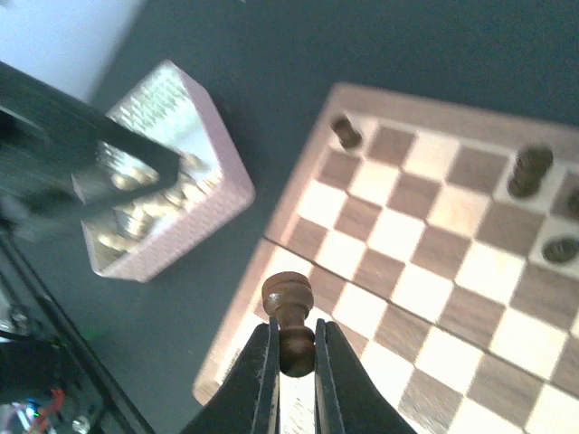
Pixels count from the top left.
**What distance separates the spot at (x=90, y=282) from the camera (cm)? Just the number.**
42.1

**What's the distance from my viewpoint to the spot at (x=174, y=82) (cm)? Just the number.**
39.0

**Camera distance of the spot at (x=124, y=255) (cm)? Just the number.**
38.1

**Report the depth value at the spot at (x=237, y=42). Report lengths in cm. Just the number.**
40.3

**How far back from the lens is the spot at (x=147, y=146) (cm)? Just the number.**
15.5

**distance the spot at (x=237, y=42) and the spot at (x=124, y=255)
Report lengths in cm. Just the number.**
26.9

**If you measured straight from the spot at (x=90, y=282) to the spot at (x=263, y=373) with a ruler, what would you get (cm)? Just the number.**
42.6

